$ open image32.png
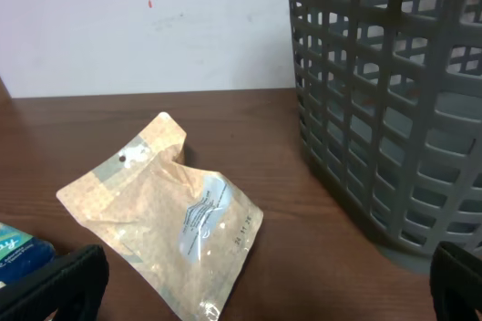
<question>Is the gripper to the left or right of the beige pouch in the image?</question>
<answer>right</answer>
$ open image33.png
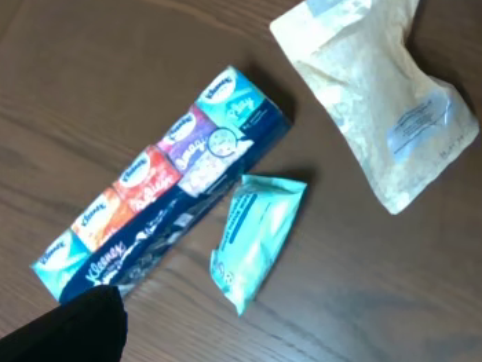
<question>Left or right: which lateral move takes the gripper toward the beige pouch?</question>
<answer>right</answer>
